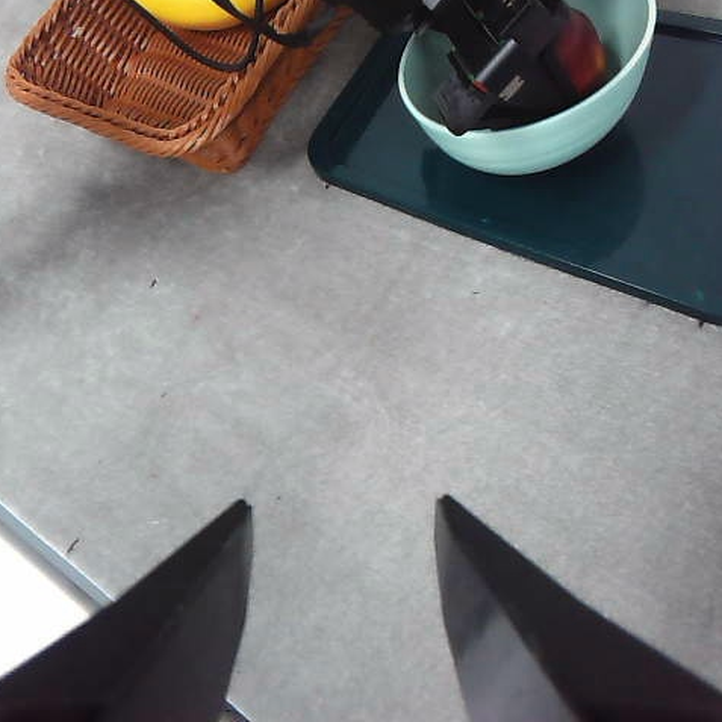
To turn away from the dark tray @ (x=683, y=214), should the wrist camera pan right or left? left
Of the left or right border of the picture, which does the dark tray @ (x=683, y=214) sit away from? left
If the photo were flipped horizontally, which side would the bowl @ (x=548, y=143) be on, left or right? left
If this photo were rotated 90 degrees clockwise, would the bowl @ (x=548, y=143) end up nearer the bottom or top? bottom
